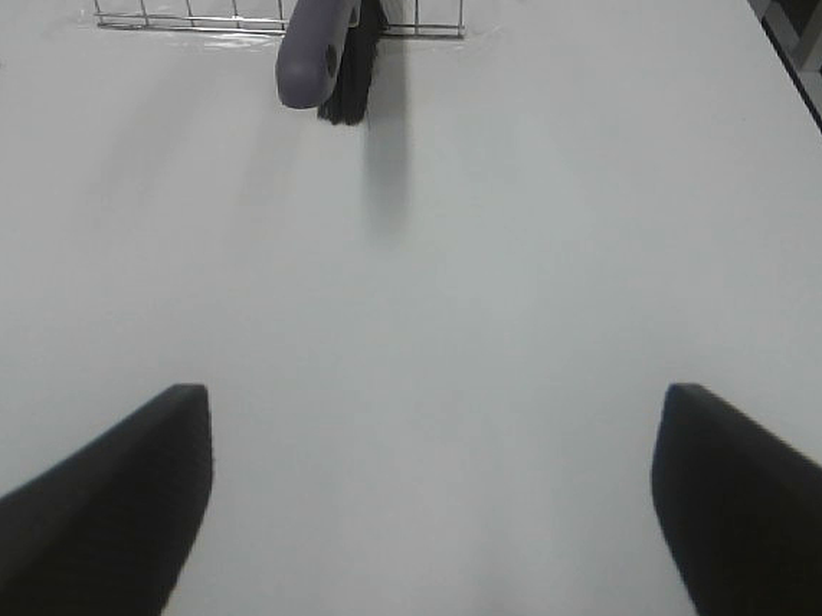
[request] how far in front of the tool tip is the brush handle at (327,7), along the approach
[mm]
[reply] Still 304 millimetres.
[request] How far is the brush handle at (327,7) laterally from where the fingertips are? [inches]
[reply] Close to 2.0 inches to the left.
